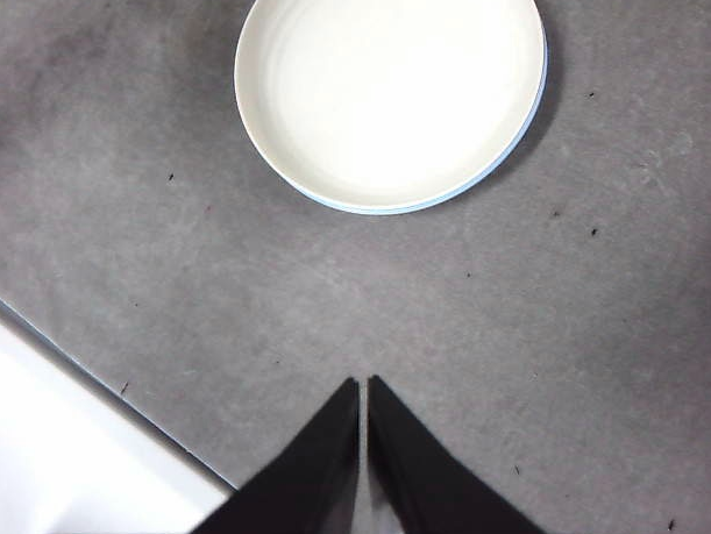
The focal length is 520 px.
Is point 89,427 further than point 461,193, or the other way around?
point 89,427

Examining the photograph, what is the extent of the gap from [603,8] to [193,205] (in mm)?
314

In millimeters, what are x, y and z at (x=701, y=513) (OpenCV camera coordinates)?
(182, 130, 274)

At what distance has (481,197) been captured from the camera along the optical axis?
13.36 inches

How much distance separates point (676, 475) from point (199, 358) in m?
0.30

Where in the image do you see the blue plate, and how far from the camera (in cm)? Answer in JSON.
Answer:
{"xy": [532, 104], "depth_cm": 31.6}

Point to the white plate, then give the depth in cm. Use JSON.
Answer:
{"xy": [389, 94], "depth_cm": 36.6}

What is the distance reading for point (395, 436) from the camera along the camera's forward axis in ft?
0.30

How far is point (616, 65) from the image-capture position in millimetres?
336

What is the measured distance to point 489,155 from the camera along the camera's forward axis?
32.3 centimetres

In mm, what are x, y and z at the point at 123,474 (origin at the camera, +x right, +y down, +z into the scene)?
(-156, 140, 357)

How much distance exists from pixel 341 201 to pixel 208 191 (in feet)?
0.37

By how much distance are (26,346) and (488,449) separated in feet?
1.12

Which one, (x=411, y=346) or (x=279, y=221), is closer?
(x=411, y=346)

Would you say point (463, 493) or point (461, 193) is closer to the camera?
point (463, 493)

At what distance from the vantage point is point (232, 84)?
0.41 meters

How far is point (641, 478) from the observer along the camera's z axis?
0.28m

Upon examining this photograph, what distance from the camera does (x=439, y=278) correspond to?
1.095 ft

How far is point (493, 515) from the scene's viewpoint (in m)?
0.07
